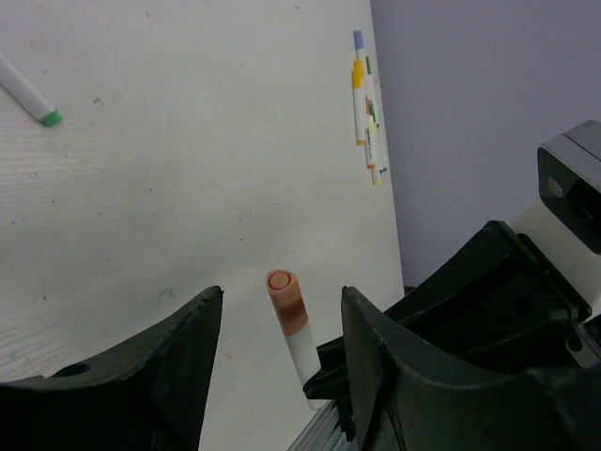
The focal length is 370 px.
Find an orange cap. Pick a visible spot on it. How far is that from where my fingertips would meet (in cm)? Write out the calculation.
Where the fingertips would meet: at (286, 289), depth ≈ 14.8 cm
Orange cap: at (283, 282), depth ≈ 14.5 cm
Forward = object depth − fingertip depth = 14.5 − 14.8 = -0.3 cm
Right of the fingertips ≈ -0.1 cm
Down from the fingertips ≈ -0.3 cm
Straight-line distance = √(forward² + right² + down²) = √((-0.3)² + (-0.1)² + (-0.3)²) = 0.4 cm
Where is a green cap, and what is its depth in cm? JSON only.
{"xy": [53, 117], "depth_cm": 21.8}
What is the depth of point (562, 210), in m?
0.162
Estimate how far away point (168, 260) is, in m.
0.289
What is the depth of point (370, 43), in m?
0.678
